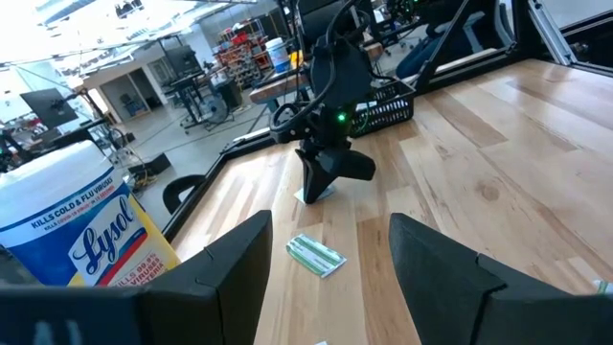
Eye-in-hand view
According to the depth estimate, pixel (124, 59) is 443 centimetres from the camera.
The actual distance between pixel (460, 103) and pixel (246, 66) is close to 436 centimetres.
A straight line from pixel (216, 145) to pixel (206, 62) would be 172 centimetres long.
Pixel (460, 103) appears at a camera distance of 61 centimetres.
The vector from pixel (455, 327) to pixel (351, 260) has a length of 28 centimetres.
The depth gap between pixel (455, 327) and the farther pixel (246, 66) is 447 centimetres.
